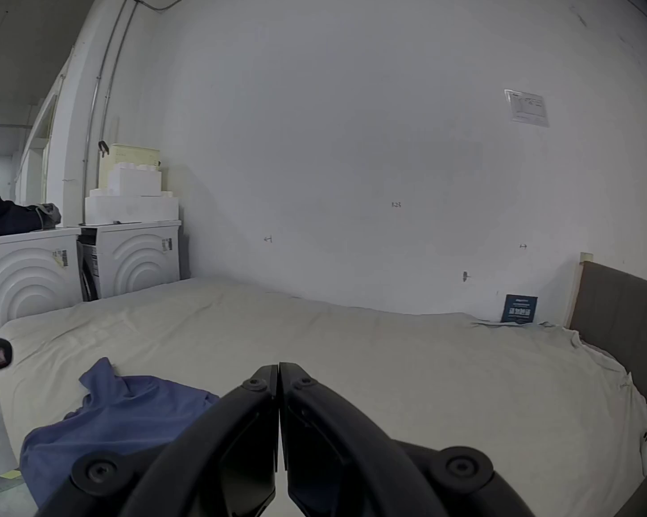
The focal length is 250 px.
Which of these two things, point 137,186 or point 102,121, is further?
point 102,121

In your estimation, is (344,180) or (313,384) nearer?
(313,384)

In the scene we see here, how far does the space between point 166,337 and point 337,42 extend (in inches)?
60.64

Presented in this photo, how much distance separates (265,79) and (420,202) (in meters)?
1.066

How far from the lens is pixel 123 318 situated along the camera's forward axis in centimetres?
69.3

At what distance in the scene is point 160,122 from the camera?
149.2cm

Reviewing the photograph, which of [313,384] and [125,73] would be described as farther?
[125,73]

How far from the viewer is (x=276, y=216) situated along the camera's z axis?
1274 millimetres

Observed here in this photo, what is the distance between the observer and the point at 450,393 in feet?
1.636

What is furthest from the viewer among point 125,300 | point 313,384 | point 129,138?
point 129,138

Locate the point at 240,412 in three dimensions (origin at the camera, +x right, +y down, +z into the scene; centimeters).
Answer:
(-2.4, 4.8, 6.5)

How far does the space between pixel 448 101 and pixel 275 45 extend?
3.294 ft

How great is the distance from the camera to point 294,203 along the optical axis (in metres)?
1.232

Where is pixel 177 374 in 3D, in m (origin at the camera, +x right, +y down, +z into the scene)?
(-0.337, 0.281, 0.490)

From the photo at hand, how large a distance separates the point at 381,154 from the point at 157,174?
48.88 inches

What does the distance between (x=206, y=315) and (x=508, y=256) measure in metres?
1.264

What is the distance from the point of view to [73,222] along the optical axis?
47.98 inches

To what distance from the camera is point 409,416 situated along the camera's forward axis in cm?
43.9

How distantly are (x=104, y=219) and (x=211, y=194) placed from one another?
0.656 metres

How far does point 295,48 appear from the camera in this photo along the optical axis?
1.088 metres

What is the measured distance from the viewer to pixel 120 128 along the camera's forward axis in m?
1.445

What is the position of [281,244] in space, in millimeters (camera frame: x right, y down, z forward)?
(-216, -73, 1286)

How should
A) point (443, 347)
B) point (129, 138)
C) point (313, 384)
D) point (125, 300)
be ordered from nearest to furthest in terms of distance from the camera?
1. point (313, 384)
2. point (443, 347)
3. point (125, 300)
4. point (129, 138)
